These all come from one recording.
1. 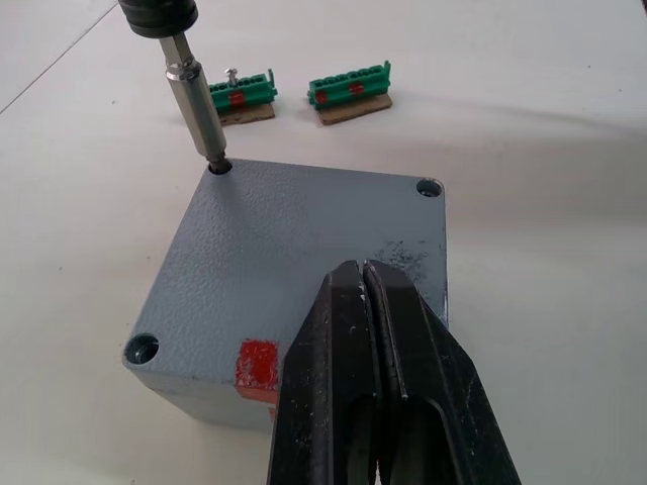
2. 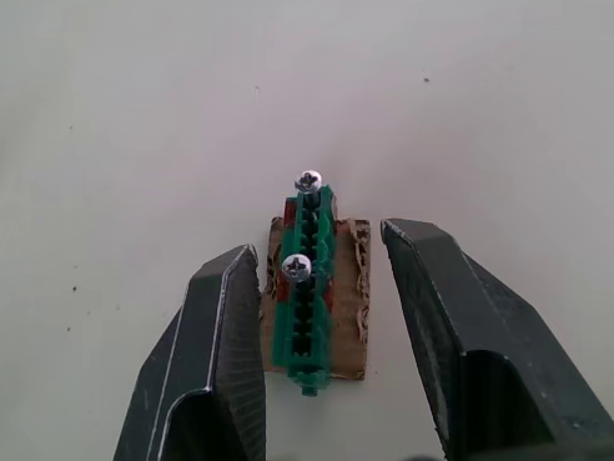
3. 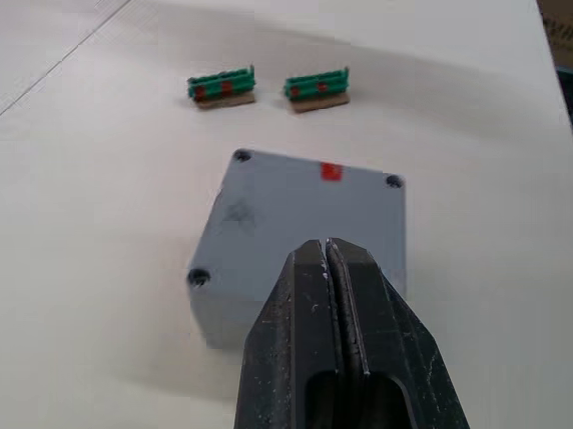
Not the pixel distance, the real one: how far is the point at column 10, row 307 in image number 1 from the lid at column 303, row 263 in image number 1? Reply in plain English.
The distance is about 132 millimetres.
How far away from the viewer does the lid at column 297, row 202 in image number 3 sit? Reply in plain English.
The camera is 154 millimetres from the lid at column 297, row 202 in image number 3.
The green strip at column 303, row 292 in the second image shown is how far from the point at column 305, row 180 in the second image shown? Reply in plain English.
About 26 millimetres, straight-line.
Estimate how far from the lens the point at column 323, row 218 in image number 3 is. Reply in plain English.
Around 150 millimetres.
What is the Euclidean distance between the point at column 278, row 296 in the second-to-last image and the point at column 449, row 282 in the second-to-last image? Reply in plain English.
The distance is about 50 millimetres.
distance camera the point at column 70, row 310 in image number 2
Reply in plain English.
The point at column 70, row 310 in image number 2 sits about 132 millimetres away.
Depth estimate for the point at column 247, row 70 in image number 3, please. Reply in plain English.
271 millimetres, roughly.
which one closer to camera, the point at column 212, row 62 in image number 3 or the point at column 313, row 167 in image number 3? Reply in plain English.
The nearer one is the point at column 313, row 167 in image number 3.
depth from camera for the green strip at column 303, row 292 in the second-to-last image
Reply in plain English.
About 111 millimetres from the camera.
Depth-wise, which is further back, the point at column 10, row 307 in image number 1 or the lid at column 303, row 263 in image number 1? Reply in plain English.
The point at column 10, row 307 in image number 1 is the more distant one.
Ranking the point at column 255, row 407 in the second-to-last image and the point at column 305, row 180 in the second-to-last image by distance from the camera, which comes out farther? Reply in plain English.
The point at column 305, row 180 in the second-to-last image is deeper.
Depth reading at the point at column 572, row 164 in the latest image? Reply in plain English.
Around 260 millimetres.
